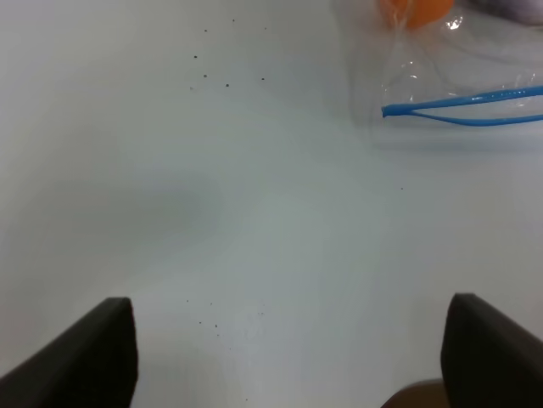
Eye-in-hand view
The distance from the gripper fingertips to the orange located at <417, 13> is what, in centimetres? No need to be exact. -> 30
